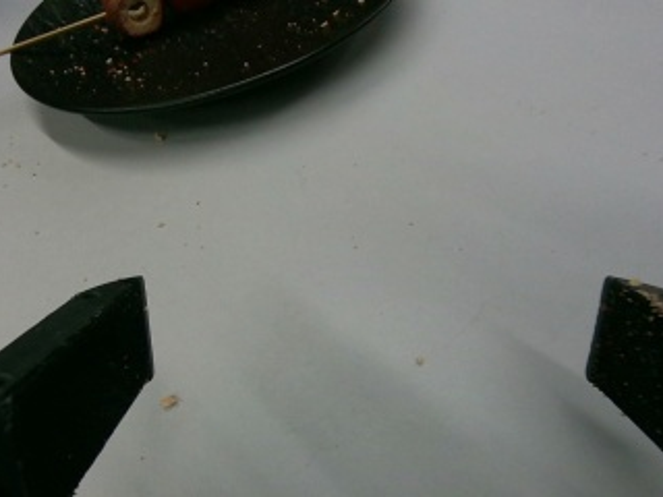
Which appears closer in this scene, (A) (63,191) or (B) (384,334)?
(B) (384,334)

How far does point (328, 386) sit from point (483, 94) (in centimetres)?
12.9

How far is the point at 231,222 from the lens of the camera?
16.0 centimetres

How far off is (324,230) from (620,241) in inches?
3.48

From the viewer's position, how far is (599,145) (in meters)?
0.153

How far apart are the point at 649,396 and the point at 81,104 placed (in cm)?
20.7

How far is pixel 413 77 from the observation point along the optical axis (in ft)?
0.631

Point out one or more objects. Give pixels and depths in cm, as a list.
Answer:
- plate (231, 63): 19.8 cm

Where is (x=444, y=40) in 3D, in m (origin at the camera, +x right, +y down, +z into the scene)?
(0.051, -0.095, 0.205)

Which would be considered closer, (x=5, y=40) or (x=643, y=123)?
(x=643, y=123)

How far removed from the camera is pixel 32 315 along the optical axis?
150 millimetres

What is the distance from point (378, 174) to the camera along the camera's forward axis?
16.2cm

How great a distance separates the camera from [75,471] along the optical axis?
2.57 inches

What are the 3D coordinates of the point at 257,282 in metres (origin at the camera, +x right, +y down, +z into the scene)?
(-0.023, 0.011, 0.143)

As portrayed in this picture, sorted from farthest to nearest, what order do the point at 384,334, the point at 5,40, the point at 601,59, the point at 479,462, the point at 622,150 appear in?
the point at 5,40 → the point at 601,59 → the point at 622,150 → the point at 384,334 → the point at 479,462

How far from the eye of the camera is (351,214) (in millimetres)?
153

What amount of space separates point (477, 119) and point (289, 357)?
113mm

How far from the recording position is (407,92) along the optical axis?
187 millimetres
